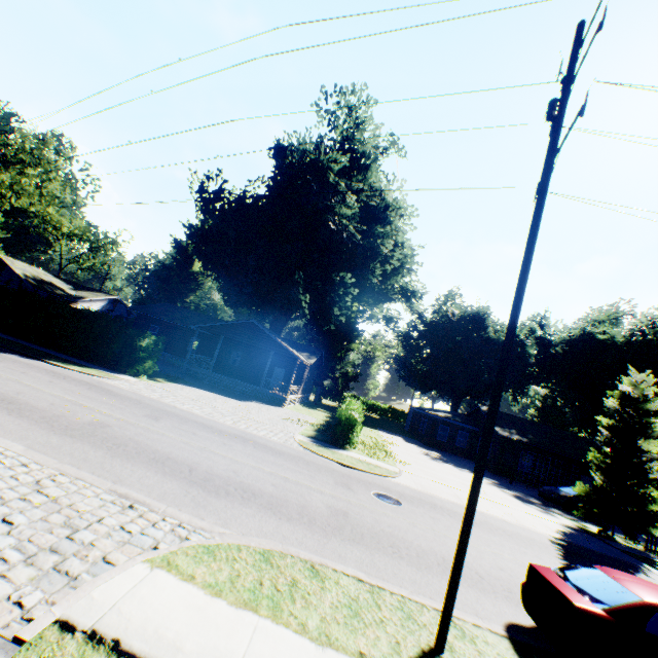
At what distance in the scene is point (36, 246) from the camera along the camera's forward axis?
258 ft

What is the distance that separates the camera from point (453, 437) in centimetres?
3459

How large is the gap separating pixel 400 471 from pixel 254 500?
10885 millimetres

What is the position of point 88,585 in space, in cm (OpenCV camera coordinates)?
(-311, 333, 427)

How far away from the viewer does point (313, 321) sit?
38.6 metres

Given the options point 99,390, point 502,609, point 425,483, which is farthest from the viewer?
point 425,483

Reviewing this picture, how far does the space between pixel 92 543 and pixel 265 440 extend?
33.7 feet

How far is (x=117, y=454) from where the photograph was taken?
867 centimetres

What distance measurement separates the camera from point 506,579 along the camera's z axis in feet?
28.1

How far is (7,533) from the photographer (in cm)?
478

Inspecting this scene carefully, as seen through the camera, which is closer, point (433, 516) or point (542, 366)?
point (433, 516)

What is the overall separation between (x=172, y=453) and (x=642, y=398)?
22.7m

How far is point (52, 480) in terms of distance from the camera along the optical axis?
21.4ft

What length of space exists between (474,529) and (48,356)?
22.9m

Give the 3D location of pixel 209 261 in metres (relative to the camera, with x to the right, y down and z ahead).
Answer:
(-14.72, -8.28, 40.44)

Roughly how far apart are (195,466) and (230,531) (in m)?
3.39

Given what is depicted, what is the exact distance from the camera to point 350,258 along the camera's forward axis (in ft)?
136

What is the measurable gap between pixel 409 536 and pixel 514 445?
2491 cm

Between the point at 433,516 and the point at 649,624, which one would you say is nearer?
the point at 649,624

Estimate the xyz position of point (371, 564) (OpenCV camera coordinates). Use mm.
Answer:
(934, 5166, 7203)

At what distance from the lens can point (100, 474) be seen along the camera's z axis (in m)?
7.36

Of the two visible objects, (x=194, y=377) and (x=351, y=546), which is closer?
(x=351, y=546)

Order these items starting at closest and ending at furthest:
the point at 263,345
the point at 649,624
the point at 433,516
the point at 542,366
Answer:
1. the point at 649,624
2. the point at 433,516
3. the point at 263,345
4. the point at 542,366
